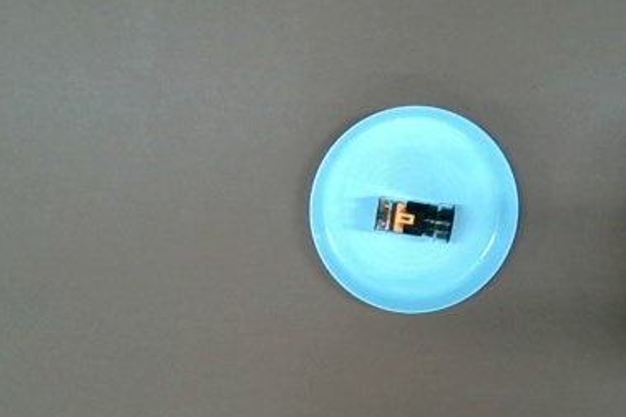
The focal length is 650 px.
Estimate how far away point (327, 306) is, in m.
0.61
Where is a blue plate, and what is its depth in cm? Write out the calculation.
Position in the image: (417, 153)
Edge pixels: (311, 210), (517, 210)
Size in pixels = 517 − 311 = 206 px
Physical size ≈ 18.6 cm
Distance = focal length × physical size / size in pixels = 650 × 18.6 / 206 = 58.7 cm
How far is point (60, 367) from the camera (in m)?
0.63
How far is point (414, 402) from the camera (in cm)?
62.3
